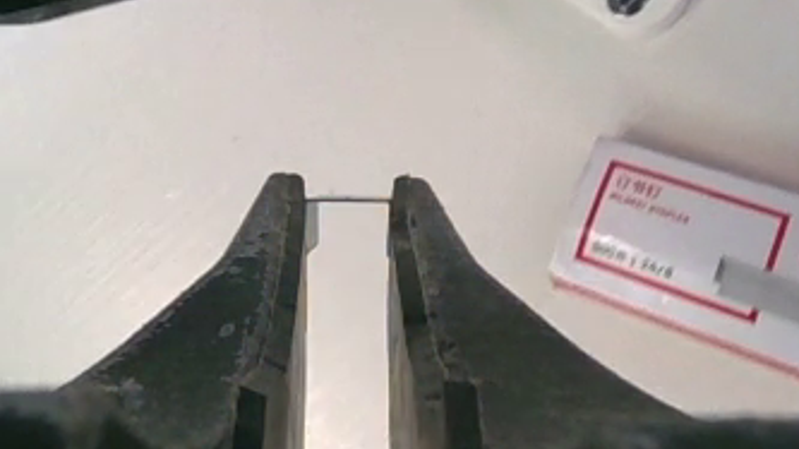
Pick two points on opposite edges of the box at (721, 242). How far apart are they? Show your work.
Physical size ≈ 3.8 cm
Edge pixels: (689, 334), (744, 178)
Size in the image = √((744 − 689)² + (334 − 178)²) = 165 px
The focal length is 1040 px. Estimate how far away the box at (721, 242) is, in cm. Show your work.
Depth = focal length × physical size ÷ size in the image = 1040 × 3.8 ÷ 165 = 24.0 cm
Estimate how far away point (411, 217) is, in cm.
12.6
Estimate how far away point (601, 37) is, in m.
0.276
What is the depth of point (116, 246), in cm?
32.0
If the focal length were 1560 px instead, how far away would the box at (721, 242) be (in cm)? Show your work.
Depth = focal length × physical size ÷ size in the image = 1560 × 3.8 ÷ 165 = 35.9 cm
